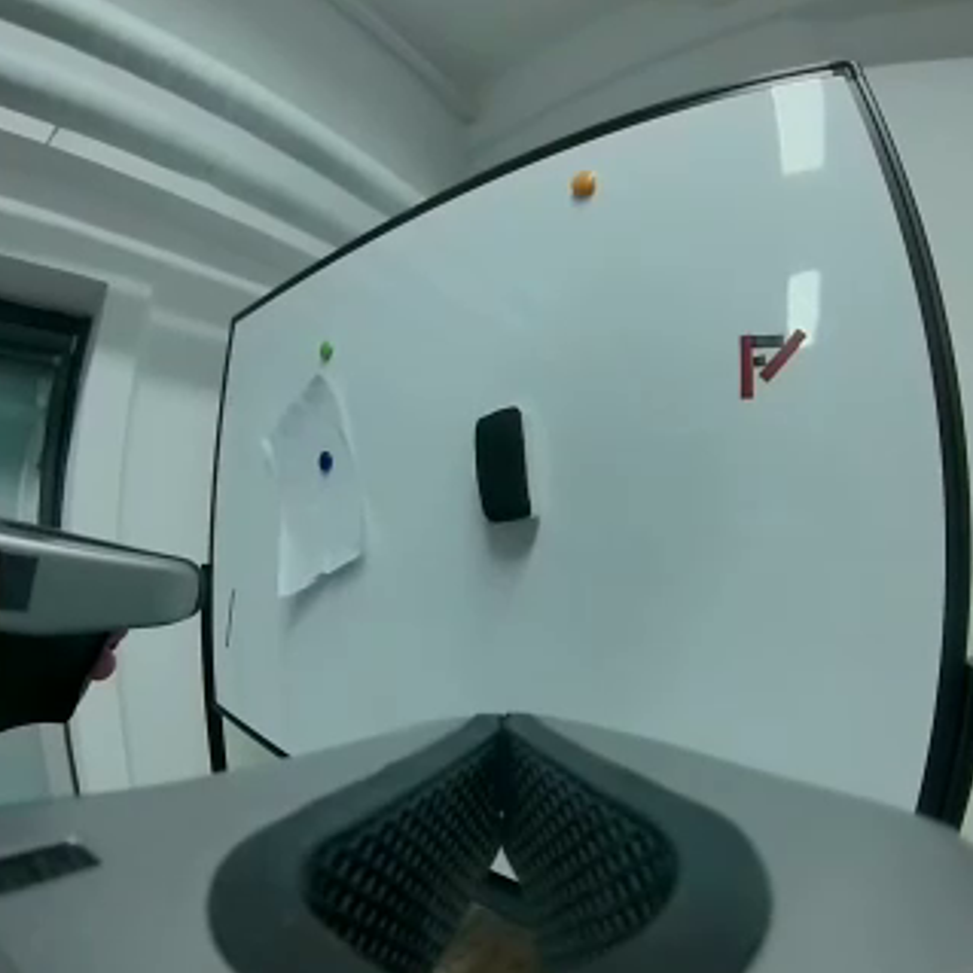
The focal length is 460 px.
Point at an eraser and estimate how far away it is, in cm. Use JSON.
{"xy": [504, 465], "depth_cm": 45.6}
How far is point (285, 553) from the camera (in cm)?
70.9
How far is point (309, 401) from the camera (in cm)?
70.6
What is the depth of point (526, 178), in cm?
52.1
